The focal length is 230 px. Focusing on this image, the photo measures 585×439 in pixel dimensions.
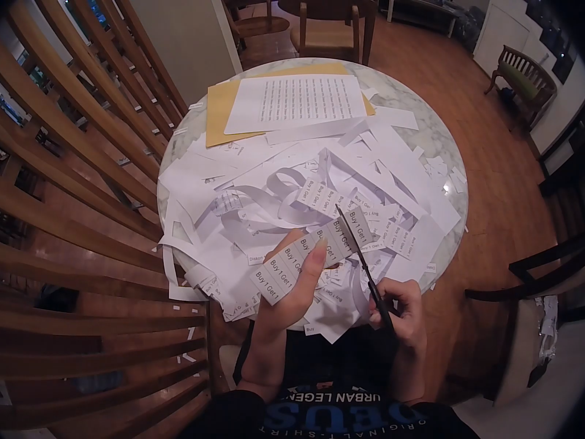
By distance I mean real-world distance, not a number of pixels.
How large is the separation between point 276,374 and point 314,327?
10.9 cm

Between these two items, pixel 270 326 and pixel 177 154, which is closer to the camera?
pixel 270 326

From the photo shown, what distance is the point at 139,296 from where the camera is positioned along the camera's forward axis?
1.634 feet

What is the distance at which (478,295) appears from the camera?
83.0 cm

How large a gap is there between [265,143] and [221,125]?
0.411 feet

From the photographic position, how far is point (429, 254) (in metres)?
0.331

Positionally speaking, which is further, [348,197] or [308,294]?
[348,197]

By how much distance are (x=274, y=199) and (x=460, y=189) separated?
372mm

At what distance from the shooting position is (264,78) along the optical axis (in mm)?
508

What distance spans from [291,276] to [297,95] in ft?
1.430

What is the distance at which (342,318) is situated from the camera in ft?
1.023

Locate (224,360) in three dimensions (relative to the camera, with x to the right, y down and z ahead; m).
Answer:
(-0.177, 0.375, 0.498)

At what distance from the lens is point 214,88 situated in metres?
0.516

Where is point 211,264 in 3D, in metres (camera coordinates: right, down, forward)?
(-0.132, 0.074, 0.350)

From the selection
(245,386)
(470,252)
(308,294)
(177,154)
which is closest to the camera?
(308,294)

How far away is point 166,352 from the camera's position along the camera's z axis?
587 mm

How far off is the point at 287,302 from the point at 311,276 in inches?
1.36

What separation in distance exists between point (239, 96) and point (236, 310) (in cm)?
47.8

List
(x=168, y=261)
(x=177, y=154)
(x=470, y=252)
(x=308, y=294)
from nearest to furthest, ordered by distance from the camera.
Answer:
(x=308, y=294) < (x=168, y=261) < (x=177, y=154) < (x=470, y=252)

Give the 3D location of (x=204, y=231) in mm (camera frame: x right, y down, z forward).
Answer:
(-150, 20, 364)

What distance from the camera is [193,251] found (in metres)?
0.355

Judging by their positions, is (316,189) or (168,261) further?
(168,261)

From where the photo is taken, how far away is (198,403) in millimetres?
730
